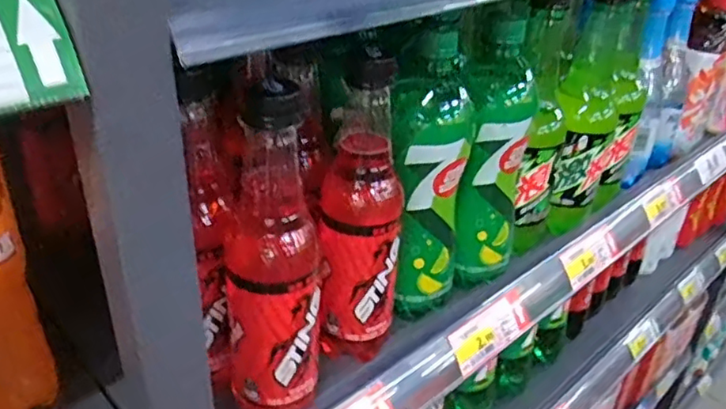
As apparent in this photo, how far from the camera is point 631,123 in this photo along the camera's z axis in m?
0.60

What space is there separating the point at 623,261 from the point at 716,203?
31.4cm

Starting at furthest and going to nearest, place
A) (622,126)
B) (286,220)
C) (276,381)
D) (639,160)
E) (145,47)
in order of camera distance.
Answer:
(639,160) → (622,126) → (276,381) → (286,220) → (145,47)

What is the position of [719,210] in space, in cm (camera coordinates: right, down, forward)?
(65.9, 1.2, 114.3)

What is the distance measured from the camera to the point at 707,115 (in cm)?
76.2

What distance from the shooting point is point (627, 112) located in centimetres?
58.9

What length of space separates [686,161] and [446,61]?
19.54 inches

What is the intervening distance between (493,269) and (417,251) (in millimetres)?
93

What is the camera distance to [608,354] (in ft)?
3.16

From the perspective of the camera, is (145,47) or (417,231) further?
(417,231)

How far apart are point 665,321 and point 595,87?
0.71 meters

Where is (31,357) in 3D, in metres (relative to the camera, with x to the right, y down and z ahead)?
(-0.211, 0.098, 0.395)

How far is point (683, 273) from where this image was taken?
1109mm

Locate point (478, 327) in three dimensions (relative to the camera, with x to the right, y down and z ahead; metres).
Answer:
(0.095, 0.101, 0.510)

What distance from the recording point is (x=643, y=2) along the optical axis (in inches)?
22.34

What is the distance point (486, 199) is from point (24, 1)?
0.36 meters

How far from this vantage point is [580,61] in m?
0.53

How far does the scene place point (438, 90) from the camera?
417mm

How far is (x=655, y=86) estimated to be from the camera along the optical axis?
2.136 ft

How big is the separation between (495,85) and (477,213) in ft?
0.34

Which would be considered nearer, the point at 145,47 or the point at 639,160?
the point at 145,47

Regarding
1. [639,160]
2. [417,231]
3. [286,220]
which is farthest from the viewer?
[639,160]

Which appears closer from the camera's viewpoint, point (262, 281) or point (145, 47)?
point (145, 47)
